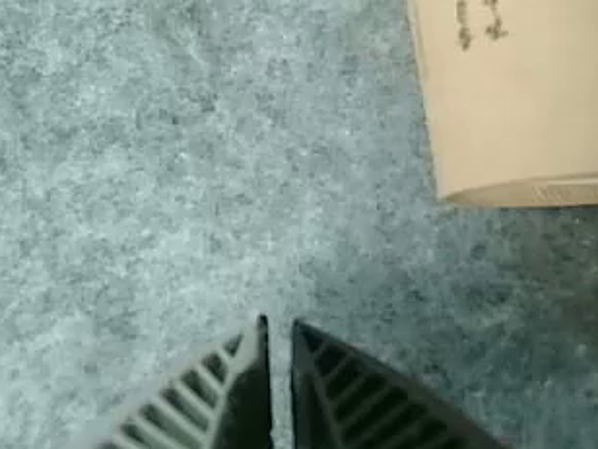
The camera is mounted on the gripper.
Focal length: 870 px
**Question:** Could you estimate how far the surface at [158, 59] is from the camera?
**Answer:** 17.4 centimeters

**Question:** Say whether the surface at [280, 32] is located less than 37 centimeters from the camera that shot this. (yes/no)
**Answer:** yes

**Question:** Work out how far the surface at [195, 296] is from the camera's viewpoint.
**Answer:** 17.0 centimeters

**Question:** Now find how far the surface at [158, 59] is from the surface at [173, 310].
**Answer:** 4.9 centimeters

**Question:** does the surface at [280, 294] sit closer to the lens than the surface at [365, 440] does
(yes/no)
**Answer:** no

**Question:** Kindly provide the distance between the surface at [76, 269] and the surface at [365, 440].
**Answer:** 8.8 centimeters

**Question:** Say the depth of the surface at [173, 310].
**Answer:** 17.0 centimeters

